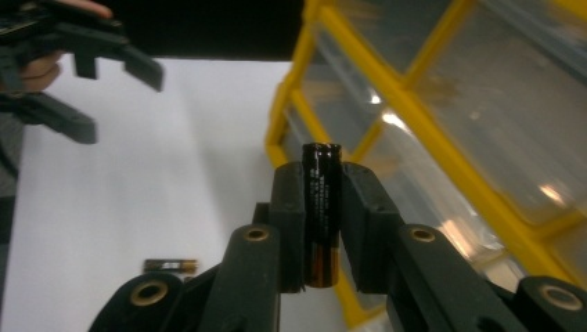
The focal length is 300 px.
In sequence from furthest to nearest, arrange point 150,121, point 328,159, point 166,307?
point 150,121
point 328,159
point 166,307

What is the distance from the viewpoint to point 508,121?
165mm

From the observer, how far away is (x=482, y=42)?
172 millimetres

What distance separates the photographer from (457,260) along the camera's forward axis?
0.06 m

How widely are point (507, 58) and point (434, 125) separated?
54 mm

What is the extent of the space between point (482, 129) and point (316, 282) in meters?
0.15

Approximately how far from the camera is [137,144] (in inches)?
14.82

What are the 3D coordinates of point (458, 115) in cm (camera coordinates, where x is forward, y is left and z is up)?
(18.8, -10.4, 3.2)

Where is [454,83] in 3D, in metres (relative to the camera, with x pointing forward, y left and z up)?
(0.188, -0.102, 0.052)

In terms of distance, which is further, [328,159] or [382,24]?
[382,24]

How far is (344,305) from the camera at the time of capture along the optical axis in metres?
0.31

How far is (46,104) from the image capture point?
19.0cm

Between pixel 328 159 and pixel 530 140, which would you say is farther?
pixel 530 140

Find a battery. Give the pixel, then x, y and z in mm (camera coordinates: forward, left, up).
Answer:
[321,210], at (94, -9, -14)

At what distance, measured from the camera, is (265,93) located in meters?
0.51

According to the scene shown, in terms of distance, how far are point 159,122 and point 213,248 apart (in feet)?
0.64

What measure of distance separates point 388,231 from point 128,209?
321mm

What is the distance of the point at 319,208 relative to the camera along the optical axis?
0.10 metres
